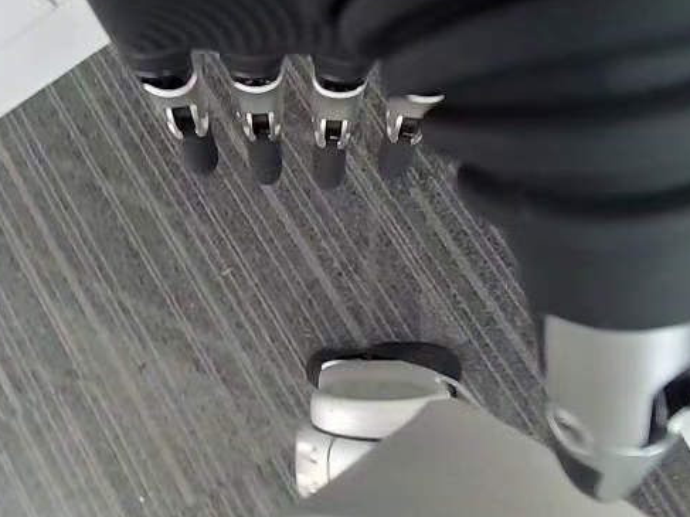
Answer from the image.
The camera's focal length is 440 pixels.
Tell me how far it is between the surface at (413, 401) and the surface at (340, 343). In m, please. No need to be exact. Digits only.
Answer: 0.31
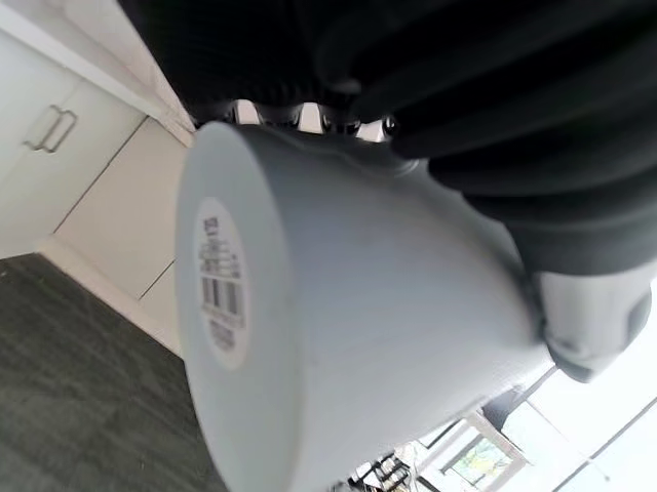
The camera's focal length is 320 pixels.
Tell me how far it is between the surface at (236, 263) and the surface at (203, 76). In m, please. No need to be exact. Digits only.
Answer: 0.04
